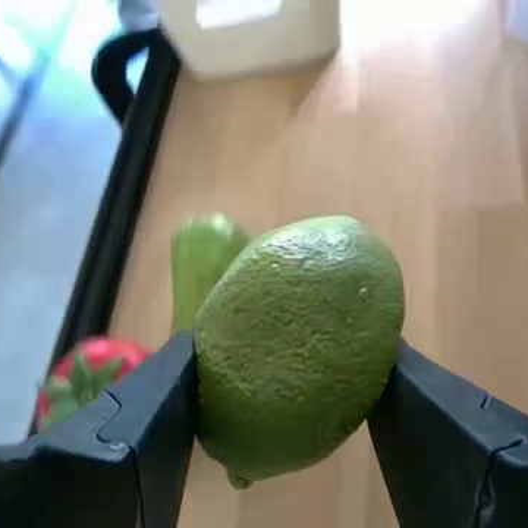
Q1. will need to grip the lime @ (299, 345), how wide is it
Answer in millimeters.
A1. ~37 millimeters

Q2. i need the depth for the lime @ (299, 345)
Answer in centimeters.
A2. ~8.4 centimeters

